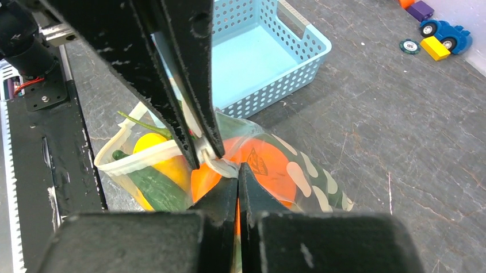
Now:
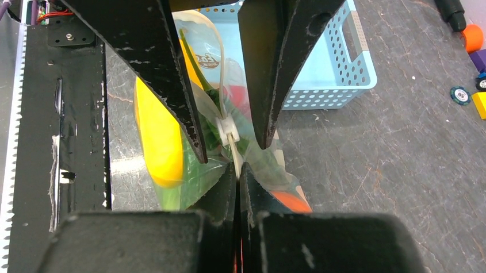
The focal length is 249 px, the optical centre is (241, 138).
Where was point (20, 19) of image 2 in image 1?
[0, 97]
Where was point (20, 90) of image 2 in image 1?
[11, 157]
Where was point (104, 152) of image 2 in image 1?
[98, 189]
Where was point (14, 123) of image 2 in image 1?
[10, 187]
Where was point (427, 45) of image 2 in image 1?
[366, 13]
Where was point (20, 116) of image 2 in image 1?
[15, 180]
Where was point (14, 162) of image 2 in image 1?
[17, 222]
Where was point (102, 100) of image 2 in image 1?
[86, 144]
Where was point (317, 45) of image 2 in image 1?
[267, 42]
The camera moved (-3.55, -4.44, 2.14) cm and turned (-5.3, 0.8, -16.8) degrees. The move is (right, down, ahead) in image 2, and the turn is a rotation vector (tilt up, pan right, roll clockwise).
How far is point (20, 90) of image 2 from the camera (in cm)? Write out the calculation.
Match in image 1: (11, 157)
Lens distortion: small
Without the rotation = (11, 157) rotated by (5.3, -0.8, 16.8) degrees = (10, 65)
Disparity in y = 65 - 90 = -25 px
Pixels from centre = 65 - 138 = -73 px
Depth = (focal length * move down - pixels from centre * move ahead) / disparity = (249 * (-4.44) - (-73) * 2.14) / (-25) = (-1105.56 - (-156.22)) / (-25) = -949.34 / (-25) = 38.0 cm
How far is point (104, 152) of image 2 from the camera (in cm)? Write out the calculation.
Match in image 1: (98, 189)
Lens distortion: small
Without the rotation = (98, 189) rotated by (5.3, -0.8, 16.8) degrees = (89, 122)
Disparity in y = 122 - 152 = -30 px
Pixels from centre = 122 - 138 = -16 px
Depth = (focal length * move down - pixels from centre * move ahead) / disparity = (249 * (-4.44) - (-16) * 2.14) / (-30) = (-1105.56 - (-34.24)) / (-30) = -1071.32 / (-30) = 35.7 cm
